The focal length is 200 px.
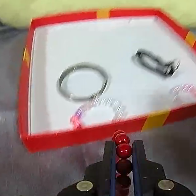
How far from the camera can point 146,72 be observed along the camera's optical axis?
276mm

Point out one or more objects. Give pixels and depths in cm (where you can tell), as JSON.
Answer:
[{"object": "red bead bracelet", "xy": [122, 152]}, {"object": "black hair tie", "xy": [155, 62]}, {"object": "red tray", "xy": [87, 139], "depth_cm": 19.7}, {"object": "silver bangle", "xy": [83, 81]}]

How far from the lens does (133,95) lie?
244mm

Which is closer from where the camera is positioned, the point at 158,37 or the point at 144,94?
the point at 144,94

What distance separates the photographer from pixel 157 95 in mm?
244

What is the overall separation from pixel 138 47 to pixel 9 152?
0.805ft

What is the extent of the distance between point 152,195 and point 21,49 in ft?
1.09

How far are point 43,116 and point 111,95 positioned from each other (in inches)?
3.32

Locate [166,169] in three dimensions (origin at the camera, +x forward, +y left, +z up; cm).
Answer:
(17.5, -6.4, -6.8)

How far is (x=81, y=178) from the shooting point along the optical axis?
0.17 m

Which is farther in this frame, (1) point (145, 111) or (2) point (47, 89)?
(2) point (47, 89)

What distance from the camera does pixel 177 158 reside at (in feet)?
0.60

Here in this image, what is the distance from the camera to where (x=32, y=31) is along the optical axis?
330 mm

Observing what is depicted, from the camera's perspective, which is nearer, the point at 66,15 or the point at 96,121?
the point at 96,121

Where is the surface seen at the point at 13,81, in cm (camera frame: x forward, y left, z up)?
(27.3, 12.1, 2.3)

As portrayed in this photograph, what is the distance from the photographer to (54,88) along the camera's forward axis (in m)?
0.26

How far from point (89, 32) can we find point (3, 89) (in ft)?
0.60

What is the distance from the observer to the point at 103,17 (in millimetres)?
383
